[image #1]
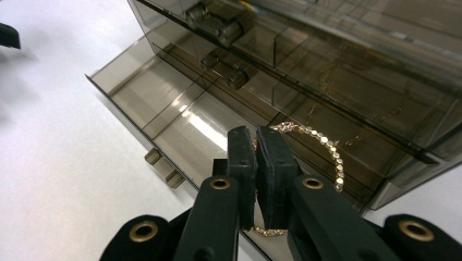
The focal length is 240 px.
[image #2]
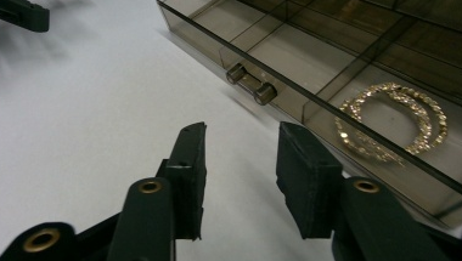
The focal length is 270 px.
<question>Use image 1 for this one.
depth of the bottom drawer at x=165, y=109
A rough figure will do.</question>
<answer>21 centimeters</answer>
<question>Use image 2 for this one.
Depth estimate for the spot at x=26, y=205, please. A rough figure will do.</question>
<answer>15 centimeters</answer>
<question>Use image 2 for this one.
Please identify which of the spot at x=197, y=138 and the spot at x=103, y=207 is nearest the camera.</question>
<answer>the spot at x=197, y=138</answer>
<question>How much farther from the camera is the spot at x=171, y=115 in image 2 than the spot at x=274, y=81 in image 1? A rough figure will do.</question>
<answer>5 centimeters</answer>
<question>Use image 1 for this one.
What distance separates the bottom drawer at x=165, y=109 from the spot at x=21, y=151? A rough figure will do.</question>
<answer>13 centimeters</answer>
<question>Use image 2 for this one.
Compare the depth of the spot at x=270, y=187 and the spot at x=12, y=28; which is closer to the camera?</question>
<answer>the spot at x=270, y=187</answer>
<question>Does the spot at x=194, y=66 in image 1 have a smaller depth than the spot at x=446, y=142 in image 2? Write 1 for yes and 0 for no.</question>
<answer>0</answer>
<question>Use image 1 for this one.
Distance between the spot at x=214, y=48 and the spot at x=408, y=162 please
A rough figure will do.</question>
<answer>12 centimeters</answer>
